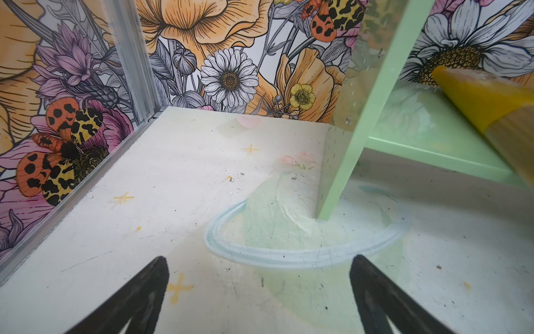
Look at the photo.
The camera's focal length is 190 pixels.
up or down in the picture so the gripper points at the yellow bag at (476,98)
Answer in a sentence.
In the camera picture, the vertical way to aim at the yellow bag at (476,98) is up.

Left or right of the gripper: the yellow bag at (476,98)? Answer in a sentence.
With respect to the fingers, the yellow bag at (476,98) is located on the right.

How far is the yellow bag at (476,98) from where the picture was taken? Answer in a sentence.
The yellow bag at (476,98) appears at a camera distance of 18.7 cm.

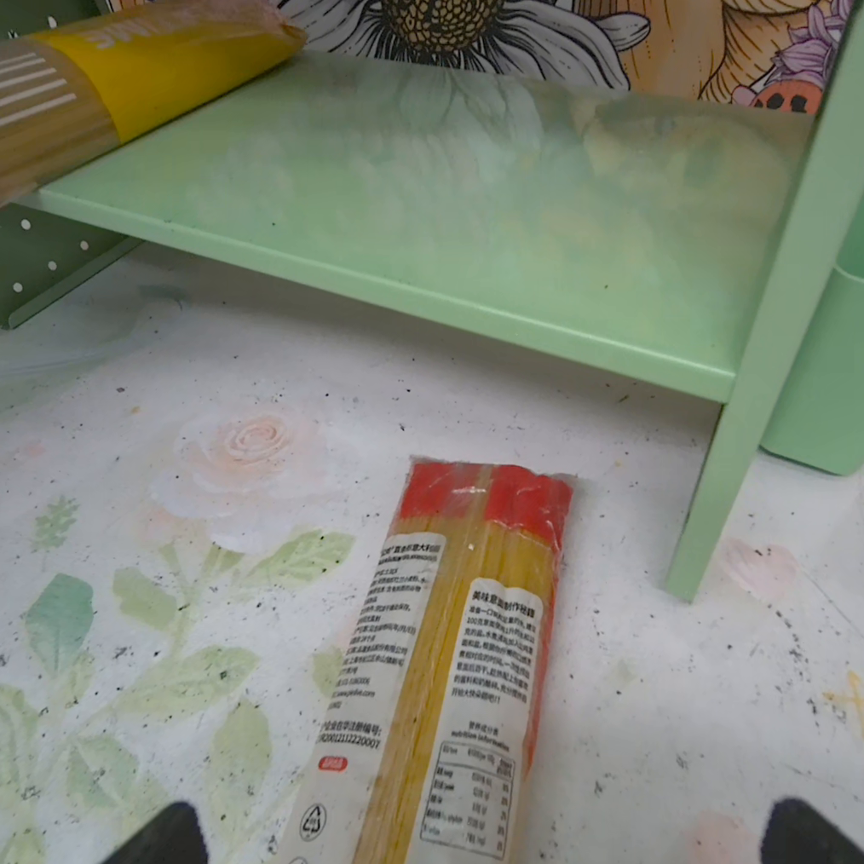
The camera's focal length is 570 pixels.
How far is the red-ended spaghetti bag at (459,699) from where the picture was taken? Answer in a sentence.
The red-ended spaghetti bag at (459,699) appears at a camera distance of 21.4 cm.

